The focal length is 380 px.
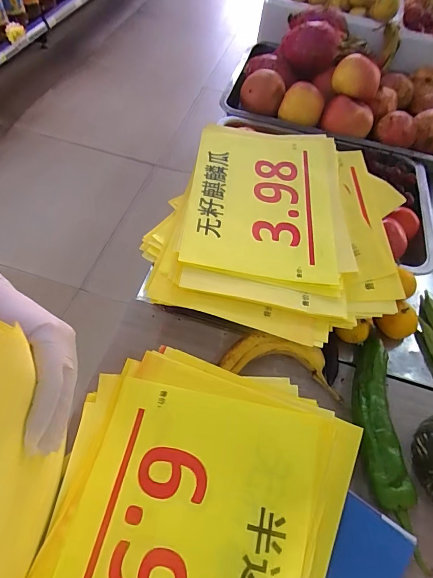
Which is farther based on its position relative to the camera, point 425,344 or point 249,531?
point 425,344

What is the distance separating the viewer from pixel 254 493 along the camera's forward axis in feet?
1.196

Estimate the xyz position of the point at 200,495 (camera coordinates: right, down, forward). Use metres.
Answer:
(-0.016, 0.197, 0.366)

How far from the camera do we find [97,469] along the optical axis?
376mm

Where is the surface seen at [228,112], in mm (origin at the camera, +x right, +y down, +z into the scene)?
(24, -352, 749)

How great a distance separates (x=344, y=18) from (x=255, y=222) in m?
0.653

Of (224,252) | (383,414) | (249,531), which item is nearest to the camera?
(249,531)

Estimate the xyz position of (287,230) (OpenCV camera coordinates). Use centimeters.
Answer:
(10.1, -8.5, 54.4)

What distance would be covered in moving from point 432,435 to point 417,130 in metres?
0.596

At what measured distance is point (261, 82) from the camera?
75.7cm

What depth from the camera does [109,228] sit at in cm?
215.9

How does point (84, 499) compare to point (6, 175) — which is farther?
point (6, 175)

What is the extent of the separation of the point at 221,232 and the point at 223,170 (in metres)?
0.131

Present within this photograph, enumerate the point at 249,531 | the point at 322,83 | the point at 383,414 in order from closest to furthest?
the point at 249,531
the point at 383,414
the point at 322,83

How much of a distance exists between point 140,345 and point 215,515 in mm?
237

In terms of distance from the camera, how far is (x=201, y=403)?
40.5 cm

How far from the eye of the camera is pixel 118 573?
1.086 ft

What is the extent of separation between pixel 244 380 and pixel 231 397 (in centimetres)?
2.3

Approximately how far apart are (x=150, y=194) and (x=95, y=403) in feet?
5.808

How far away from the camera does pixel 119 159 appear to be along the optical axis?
196.4 cm

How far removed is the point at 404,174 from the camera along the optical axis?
66.2cm

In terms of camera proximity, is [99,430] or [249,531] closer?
[249,531]

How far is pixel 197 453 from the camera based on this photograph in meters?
0.384
